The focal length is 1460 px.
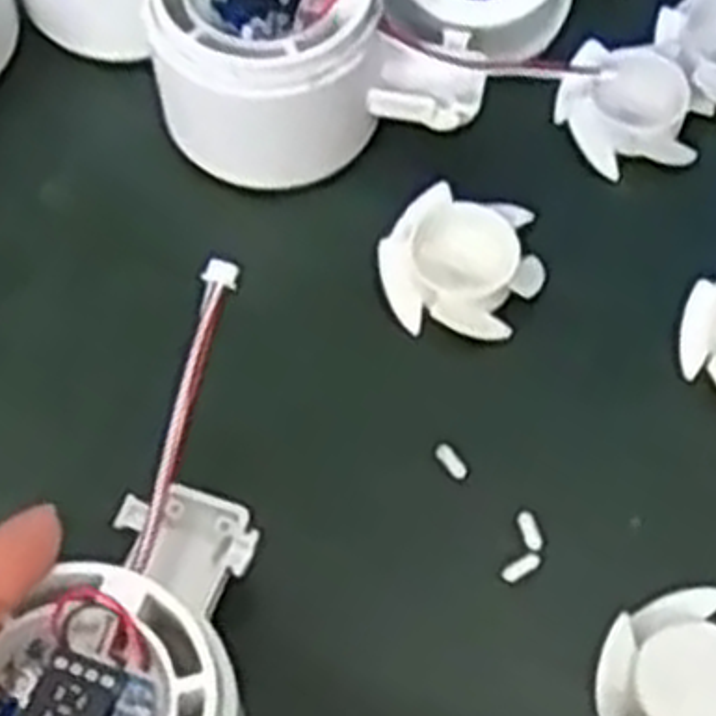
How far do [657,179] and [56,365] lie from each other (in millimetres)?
167

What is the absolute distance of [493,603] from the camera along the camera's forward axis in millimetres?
335

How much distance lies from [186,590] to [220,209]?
0.123 m

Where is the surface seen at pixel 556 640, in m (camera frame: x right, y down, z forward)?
(0.046, 0.065, 0.331)

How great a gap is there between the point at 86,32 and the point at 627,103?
0.149 m

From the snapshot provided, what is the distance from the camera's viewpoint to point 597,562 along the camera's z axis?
1.117 ft

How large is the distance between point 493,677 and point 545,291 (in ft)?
0.342

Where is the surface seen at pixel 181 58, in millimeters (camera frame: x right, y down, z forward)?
(-42, -72, 360)

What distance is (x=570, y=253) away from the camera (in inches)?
15.04

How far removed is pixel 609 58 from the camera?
1.313 feet

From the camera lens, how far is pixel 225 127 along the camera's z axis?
38.9 cm

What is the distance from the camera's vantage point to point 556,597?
0.336m

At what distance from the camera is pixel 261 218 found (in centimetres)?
39.4

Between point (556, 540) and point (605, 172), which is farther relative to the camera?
point (605, 172)

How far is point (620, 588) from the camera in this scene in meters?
0.337

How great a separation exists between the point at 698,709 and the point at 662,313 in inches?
4.20

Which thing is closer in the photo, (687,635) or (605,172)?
(687,635)

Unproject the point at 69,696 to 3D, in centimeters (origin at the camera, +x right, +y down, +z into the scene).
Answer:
(-5.3, 6.3, 27.3)

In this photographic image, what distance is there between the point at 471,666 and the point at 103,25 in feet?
0.658

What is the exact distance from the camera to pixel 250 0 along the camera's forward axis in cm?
36.3
